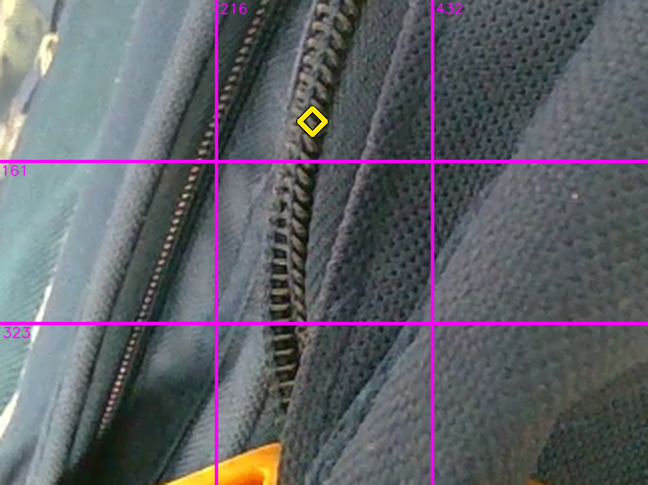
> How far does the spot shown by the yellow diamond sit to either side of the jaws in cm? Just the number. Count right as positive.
-0.4
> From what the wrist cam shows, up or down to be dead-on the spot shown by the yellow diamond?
up
